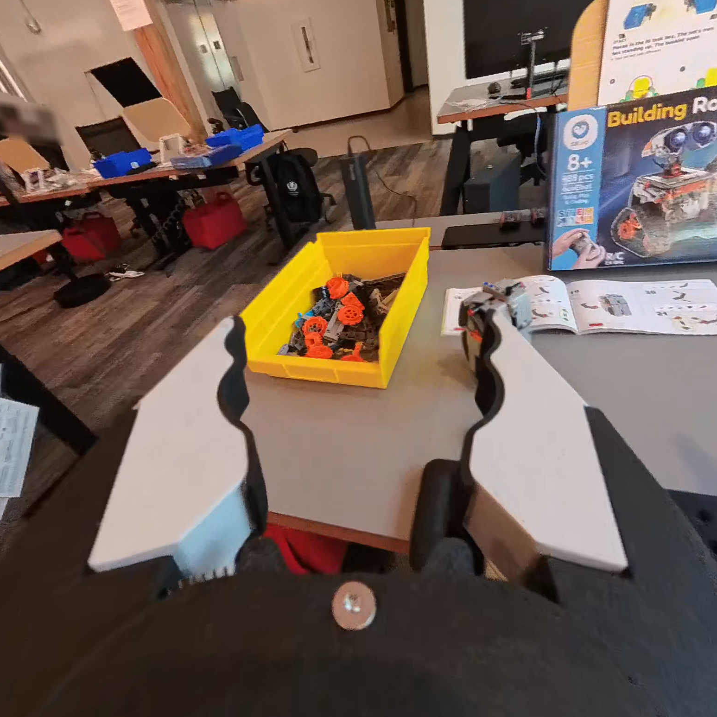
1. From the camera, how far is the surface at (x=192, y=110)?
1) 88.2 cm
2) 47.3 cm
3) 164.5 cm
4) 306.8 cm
4
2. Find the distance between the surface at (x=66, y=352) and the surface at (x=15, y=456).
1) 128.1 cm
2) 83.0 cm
1
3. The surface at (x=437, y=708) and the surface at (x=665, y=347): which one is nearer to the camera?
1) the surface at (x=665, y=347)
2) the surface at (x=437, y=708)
2
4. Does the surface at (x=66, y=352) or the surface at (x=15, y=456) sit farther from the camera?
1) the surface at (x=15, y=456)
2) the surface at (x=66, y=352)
2
